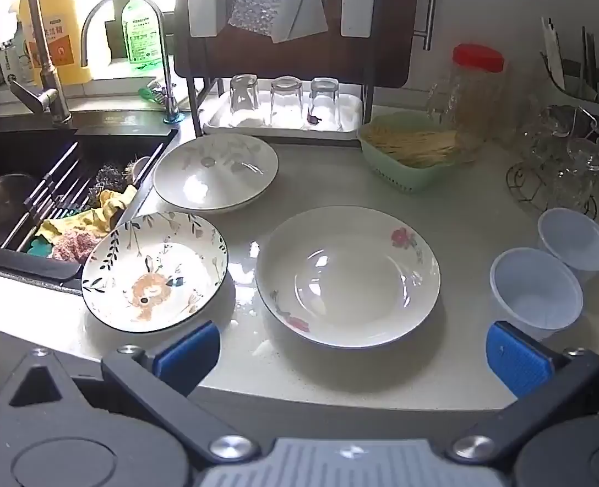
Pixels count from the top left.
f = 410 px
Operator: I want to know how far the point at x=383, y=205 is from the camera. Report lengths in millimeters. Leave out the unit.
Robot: 579
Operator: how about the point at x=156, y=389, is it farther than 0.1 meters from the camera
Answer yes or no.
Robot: no
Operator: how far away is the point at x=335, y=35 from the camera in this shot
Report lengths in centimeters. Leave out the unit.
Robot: 62.1
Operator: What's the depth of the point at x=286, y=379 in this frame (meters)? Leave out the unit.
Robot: 0.399
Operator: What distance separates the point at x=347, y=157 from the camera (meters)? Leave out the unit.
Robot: 0.663
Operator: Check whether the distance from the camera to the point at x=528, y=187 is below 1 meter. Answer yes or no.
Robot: yes
